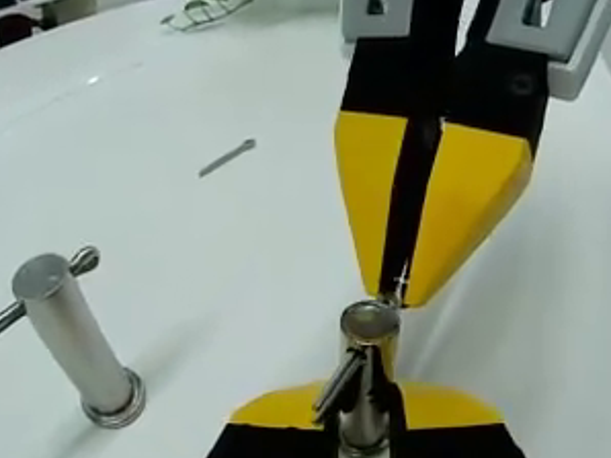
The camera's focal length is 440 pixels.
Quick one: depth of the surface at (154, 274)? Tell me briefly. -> Maybe 20.1 cm.
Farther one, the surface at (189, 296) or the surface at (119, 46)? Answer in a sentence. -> The surface at (119, 46), it's more distant.
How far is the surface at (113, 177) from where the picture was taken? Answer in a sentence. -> It's 27.4 cm away.
